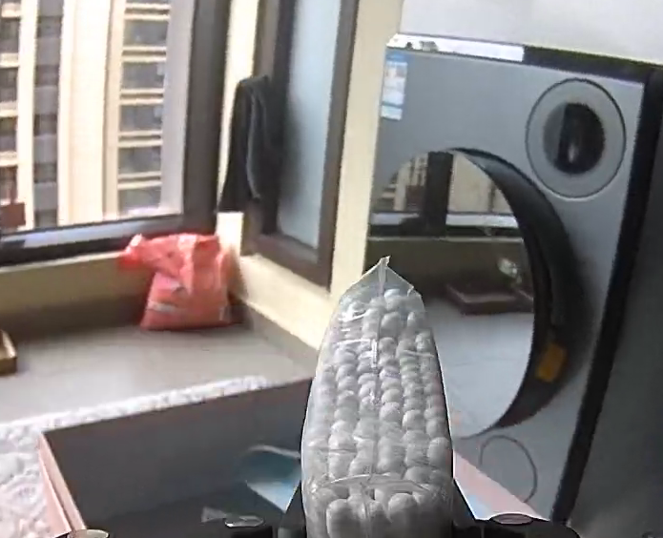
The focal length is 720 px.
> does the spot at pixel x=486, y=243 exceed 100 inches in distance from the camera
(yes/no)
No.
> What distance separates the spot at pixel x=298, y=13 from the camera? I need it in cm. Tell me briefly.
The camera sees the spot at pixel x=298, y=13 at a depth of 178.4 centimetres.
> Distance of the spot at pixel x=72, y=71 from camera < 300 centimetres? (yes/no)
Yes.
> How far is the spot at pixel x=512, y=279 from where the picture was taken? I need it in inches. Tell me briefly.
In camera coordinates, the spot at pixel x=512, y=279 has a depth of 42.8 inches.
